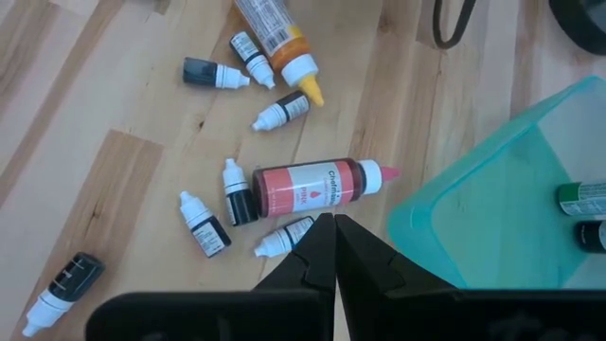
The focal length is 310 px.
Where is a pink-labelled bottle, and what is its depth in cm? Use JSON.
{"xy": [329, 183], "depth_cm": 22.1}
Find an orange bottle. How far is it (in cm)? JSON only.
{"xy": [280, 46], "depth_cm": 23.5}
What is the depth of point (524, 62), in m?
0.36
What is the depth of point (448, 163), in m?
0.30
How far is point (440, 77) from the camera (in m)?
0.32
